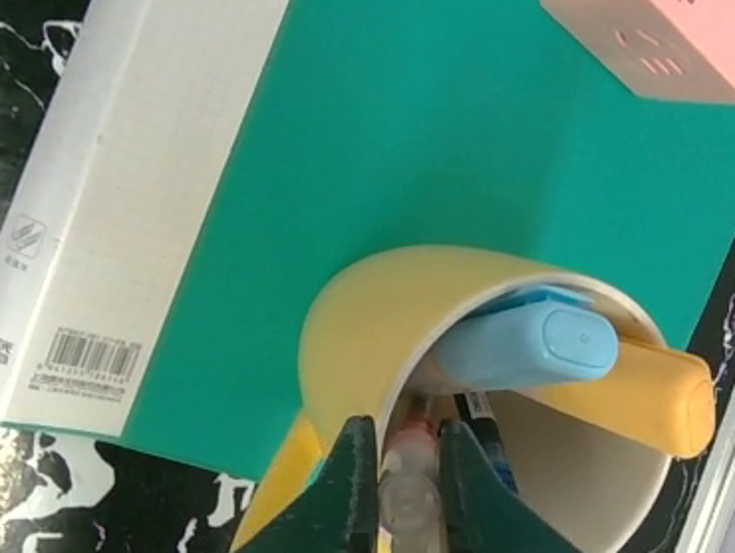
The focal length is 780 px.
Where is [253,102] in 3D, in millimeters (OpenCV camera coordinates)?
(-33, -50, 234)

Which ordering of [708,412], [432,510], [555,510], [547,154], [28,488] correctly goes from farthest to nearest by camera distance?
[547,154] > [28,488] > [555,510] > [708,412] > [432,510]

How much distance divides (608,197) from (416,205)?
0.255ft

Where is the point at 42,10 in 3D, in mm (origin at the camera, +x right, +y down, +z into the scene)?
(-88, -71, 222)

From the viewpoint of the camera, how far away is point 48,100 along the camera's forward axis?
226mm

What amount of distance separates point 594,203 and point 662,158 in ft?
0.111

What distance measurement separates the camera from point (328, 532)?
89 mm

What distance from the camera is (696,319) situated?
1.019ft

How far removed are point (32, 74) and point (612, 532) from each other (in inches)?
7.75

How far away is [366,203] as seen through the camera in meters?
0.253

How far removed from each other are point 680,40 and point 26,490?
0.772ft

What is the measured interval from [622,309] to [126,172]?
139 millimetres

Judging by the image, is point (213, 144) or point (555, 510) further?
point (213, 144)

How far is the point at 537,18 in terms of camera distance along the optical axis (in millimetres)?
261

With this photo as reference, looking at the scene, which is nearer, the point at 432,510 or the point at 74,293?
the point at 432,510

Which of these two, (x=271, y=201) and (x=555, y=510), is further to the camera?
(x=271, y=201)

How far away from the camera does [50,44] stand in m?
0.224

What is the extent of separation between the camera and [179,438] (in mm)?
250

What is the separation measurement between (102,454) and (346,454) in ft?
0.498

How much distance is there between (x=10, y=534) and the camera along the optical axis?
0.792 ft

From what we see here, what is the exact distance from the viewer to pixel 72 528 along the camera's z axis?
0.811 ft

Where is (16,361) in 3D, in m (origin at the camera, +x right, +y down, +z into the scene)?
(-0.097, 0.024, 0.221)

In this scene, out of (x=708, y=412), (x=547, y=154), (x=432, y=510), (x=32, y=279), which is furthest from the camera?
(x=547, y=154)
